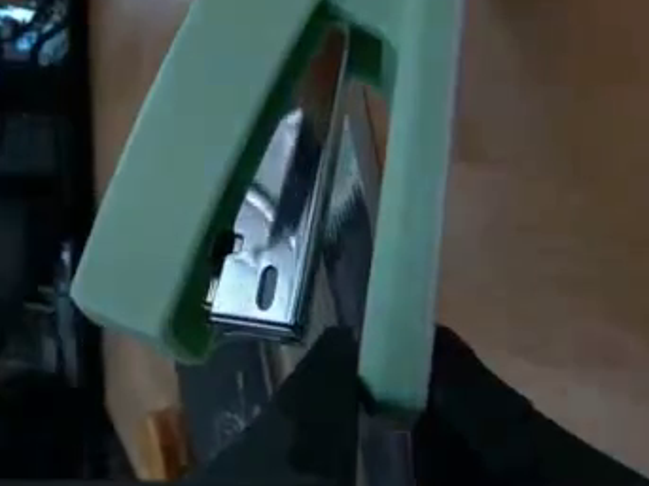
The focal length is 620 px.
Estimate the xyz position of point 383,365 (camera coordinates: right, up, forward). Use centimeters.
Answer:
(0.7, -1.6, 7.8)

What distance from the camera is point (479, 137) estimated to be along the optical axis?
13.6cm

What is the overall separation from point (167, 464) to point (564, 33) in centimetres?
27.5

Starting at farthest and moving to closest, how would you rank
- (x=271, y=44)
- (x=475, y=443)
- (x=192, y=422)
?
(x=192, y=422), (x=271, y=44), (x=475, y=443)

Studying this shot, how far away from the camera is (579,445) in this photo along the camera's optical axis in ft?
0.209

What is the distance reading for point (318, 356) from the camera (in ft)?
0.293

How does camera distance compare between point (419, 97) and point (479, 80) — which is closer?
point (419, 97)

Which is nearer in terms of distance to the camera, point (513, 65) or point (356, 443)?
point (356, 443)

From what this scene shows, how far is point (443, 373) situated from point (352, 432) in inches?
0.82

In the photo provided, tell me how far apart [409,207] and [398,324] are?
15mm

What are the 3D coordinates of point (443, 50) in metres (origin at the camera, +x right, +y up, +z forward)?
(0.017, 0.027, 0.085)

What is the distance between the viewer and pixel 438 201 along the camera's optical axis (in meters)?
0.082

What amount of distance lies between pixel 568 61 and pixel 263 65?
0.186 feet

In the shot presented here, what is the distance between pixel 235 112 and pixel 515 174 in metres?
0.059

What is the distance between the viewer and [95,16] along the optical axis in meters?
0.576

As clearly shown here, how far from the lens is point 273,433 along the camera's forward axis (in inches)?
2.61

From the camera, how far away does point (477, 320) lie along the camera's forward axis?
13.9cm

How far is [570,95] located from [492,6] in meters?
0.031

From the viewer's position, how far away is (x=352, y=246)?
7.08 inches

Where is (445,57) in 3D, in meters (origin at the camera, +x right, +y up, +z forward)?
(0.017, 0.026, 0.085)

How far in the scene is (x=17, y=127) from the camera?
636 millimetres

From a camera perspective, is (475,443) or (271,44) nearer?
(475,443)

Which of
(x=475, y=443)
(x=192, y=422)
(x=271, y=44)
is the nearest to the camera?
(x=475, y=443)
